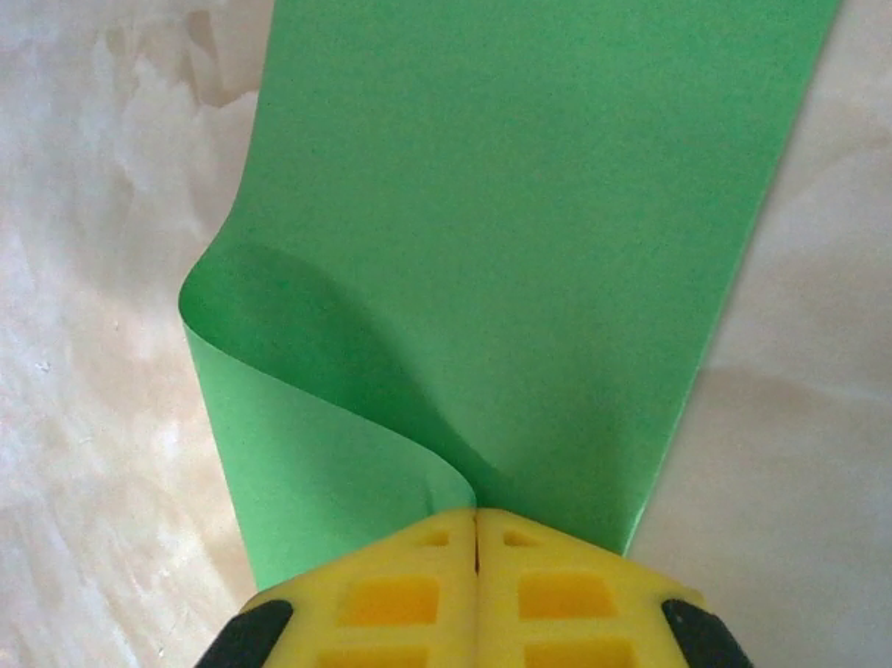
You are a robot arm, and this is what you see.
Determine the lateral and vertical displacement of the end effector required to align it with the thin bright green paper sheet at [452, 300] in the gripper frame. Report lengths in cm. I'd say 0.4cm to the left and 3.4cm up.
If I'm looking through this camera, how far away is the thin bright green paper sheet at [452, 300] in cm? Close to 9.5cm.
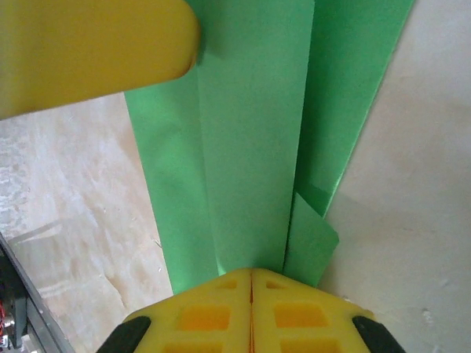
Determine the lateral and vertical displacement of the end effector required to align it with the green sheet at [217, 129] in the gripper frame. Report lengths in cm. I'd say 1.1cm to the left and 4.3cm up.
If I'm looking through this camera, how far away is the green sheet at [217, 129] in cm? Close to 9.1cm.
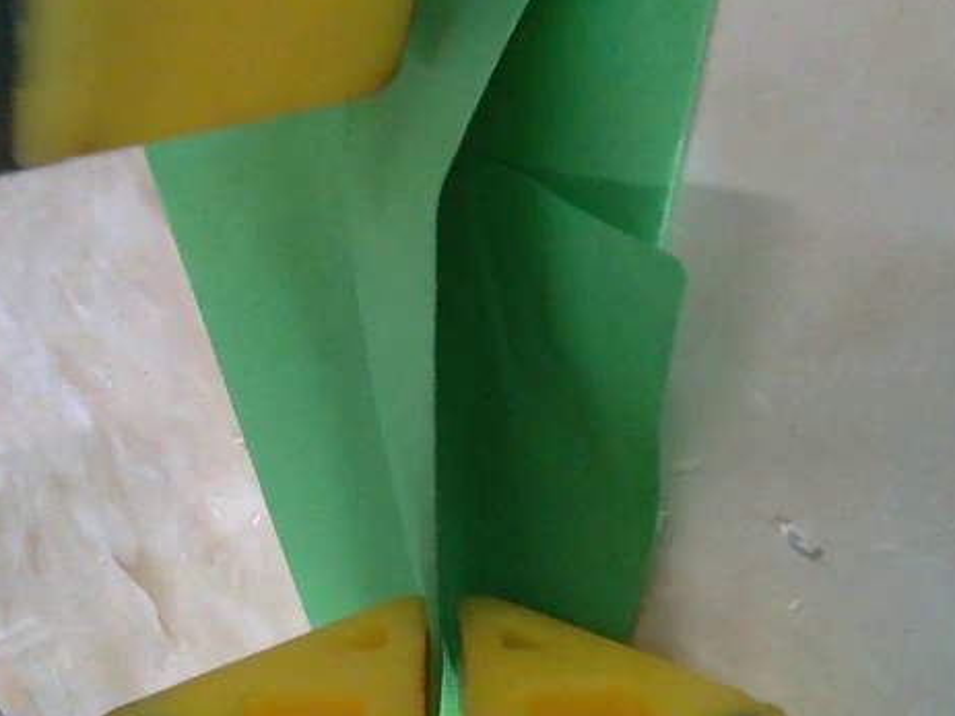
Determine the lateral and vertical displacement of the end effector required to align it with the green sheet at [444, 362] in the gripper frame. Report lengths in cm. I'd say 0.0cm to the left and 2.9cm up.
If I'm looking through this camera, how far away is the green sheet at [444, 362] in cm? Close to 9.3cm.
